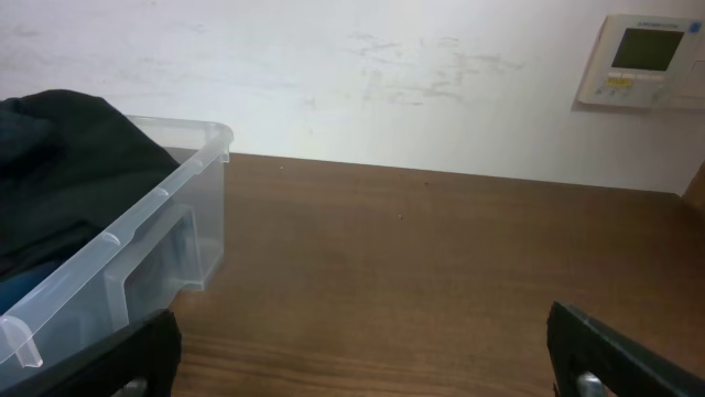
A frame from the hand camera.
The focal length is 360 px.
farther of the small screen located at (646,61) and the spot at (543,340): small screen located at (646,61)
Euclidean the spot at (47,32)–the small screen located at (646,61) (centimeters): 90.9
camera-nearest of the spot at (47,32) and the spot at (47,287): spot at (47,287)
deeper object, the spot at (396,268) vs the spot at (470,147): spot at (470,147)
